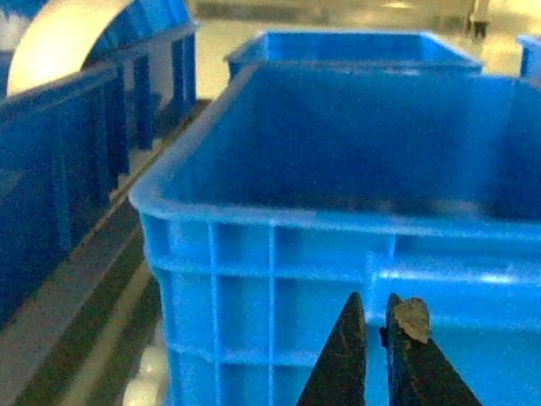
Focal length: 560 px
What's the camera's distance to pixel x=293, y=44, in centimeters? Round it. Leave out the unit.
104
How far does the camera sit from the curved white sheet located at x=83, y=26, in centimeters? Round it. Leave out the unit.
57
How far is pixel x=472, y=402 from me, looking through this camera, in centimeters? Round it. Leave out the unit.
7
